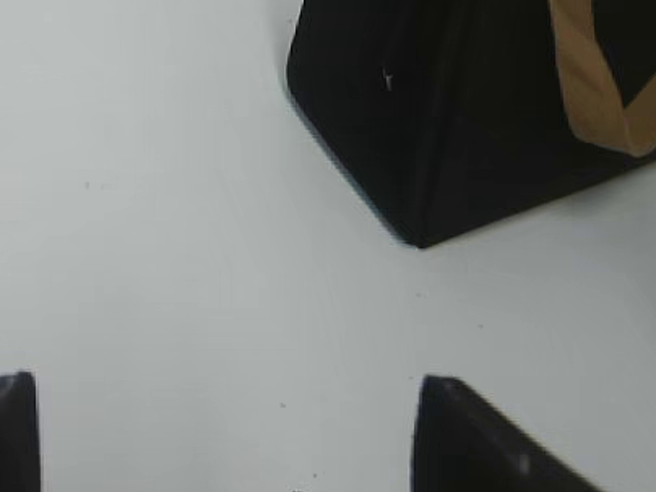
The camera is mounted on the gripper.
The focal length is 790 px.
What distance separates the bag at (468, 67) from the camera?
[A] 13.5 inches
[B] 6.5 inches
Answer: A
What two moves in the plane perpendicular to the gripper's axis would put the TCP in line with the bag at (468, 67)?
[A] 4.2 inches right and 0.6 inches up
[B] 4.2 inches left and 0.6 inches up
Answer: A
